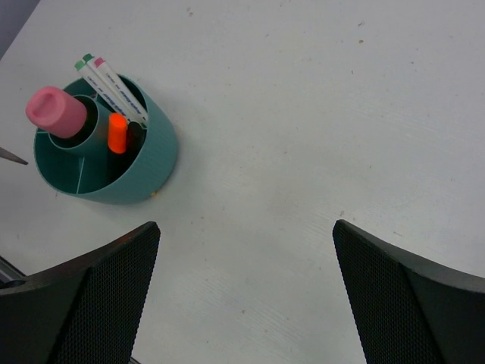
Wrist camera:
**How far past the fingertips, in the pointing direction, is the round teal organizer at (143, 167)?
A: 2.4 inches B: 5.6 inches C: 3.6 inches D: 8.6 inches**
B

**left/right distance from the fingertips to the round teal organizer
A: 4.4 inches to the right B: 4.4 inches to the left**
B

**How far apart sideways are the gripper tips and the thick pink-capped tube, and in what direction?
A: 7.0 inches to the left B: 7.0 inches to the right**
A

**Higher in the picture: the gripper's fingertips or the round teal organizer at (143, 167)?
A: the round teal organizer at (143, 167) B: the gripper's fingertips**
A

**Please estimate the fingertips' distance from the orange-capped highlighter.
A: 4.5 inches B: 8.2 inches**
B

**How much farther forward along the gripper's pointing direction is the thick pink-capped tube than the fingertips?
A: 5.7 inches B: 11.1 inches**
A

